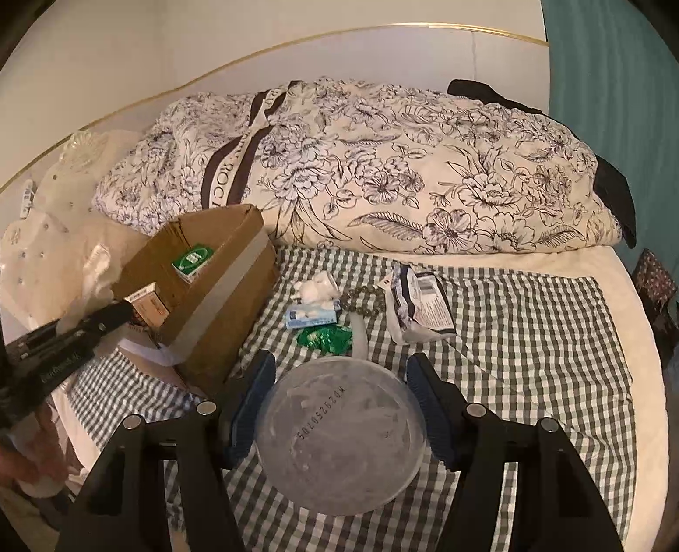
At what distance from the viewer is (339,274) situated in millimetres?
480

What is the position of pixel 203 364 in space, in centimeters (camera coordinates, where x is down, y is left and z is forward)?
(10.5, 16.4, 28.3)

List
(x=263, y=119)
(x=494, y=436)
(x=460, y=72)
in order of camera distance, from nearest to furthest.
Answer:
(x=494, y=436), (x=263, y=119), (x=460, y=72)

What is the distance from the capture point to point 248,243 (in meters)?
0.386

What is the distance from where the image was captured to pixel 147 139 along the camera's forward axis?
30.57 inches

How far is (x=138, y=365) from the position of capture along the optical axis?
307 millimetres

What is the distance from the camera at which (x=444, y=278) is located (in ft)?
1.390

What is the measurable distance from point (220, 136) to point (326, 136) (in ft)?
1.081

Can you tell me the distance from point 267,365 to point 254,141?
0.658 metres

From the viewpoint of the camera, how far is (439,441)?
73mm

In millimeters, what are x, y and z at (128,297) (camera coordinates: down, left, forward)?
(32, 351, 346)

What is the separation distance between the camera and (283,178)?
0.541m

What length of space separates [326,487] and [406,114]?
0.686 metres

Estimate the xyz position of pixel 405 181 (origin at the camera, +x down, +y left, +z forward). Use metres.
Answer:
(-0.175, -0.120, 0.467)

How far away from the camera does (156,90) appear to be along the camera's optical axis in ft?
3.615

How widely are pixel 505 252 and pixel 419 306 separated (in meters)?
0.259

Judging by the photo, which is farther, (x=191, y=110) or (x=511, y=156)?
(x=191, y=110)

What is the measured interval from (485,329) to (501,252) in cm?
19.3

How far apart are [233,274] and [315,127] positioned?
1.536 ft

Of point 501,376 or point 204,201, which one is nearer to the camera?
point 501,376

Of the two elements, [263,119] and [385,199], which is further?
[263,119]

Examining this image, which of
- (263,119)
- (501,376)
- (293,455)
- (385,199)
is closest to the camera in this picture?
(293,455)

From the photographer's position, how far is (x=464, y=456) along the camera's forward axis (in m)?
0.058
